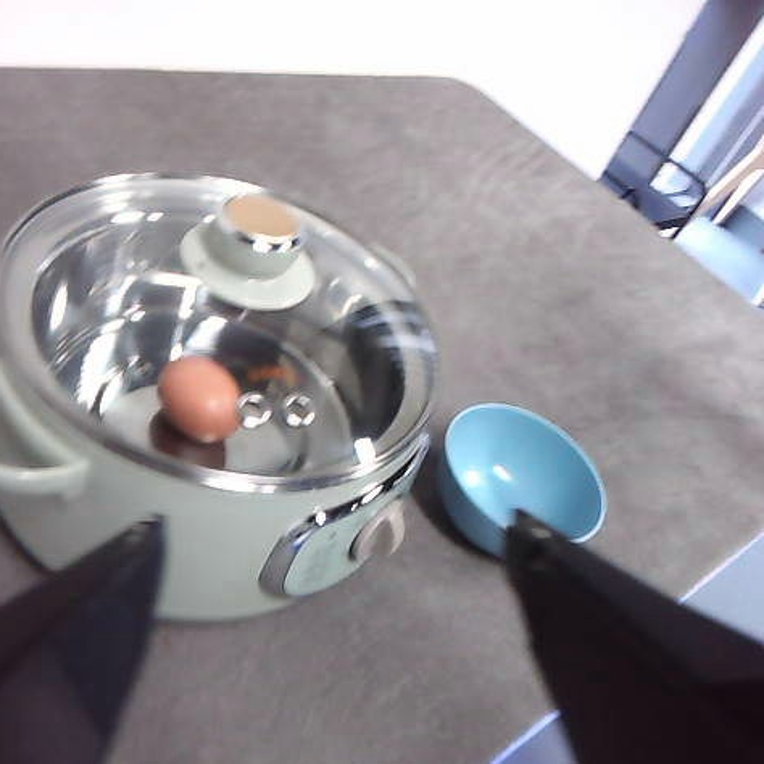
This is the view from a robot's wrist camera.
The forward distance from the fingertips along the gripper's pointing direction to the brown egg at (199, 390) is twenty-eight centimetres.
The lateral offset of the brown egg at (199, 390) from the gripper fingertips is eight centimetres to the left.
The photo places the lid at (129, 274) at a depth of forty-four centimetres.
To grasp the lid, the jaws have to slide left.
